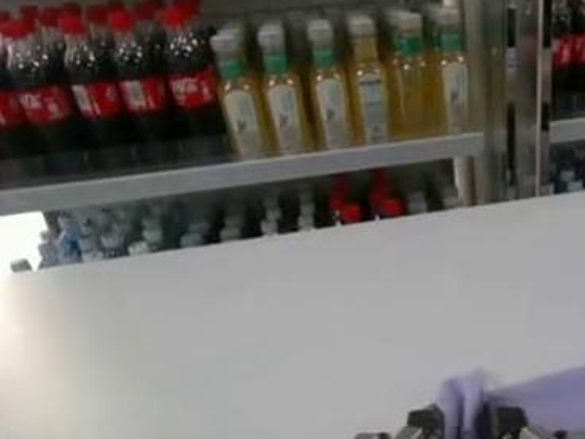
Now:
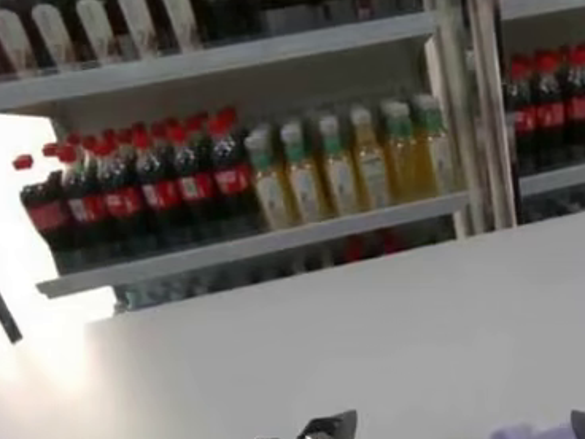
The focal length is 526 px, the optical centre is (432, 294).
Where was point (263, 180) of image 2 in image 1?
[231, 94]
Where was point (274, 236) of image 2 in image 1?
[243, 166]
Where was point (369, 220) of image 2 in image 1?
[362, 157]
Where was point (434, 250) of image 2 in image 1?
[477, 217]
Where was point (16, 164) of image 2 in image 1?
out of view
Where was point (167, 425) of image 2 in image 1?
out of view
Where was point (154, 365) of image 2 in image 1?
[40, 381]
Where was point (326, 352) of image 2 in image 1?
[329, 390]
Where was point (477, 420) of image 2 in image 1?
out of view
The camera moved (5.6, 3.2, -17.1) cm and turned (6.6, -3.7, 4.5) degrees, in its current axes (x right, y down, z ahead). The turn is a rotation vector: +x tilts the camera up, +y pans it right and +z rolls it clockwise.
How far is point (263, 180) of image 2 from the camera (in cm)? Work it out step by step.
Same point in image 1: (231, 94)
Lens distortion: small
Without the rotation = (231, 94) rotated by (-6.6, 3.7, -4.5) degrees = (263, 178)
Parallax in y = 178 - 180 = -2 px, too small to triangulate
Depth by eye ≈ 104.5 cm
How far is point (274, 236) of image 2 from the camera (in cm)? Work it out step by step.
Same point in image 1: (243, 166)
Lens distortion: small
Without the rotation = (243, 166) rotated by (-6.6, 3.7, -4.5) degrees = (277, 244)
Parallax in y = 244 - 236 = 8 px, too small to triangulate
Depth by eye ≈ 106.2 cm
